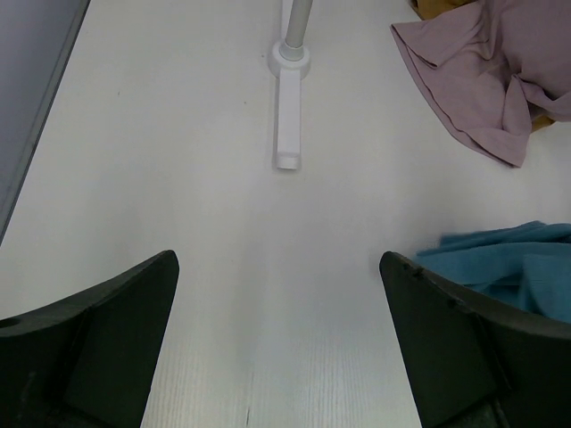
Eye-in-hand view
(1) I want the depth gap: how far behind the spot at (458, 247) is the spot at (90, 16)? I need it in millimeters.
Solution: 97 mm.
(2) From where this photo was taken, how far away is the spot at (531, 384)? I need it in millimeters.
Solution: 62 mm.
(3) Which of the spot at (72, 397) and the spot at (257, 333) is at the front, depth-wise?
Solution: The spot at (72, 397).
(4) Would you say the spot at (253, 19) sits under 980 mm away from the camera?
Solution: Yes.
